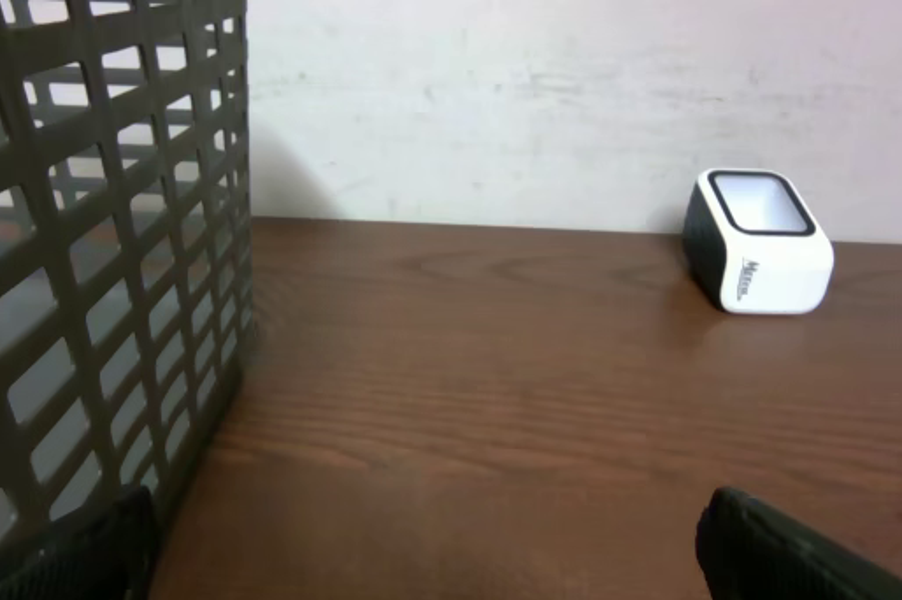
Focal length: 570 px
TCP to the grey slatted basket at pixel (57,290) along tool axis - 7.9 centimeters
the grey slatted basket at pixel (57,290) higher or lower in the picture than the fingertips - higher
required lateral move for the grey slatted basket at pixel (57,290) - left
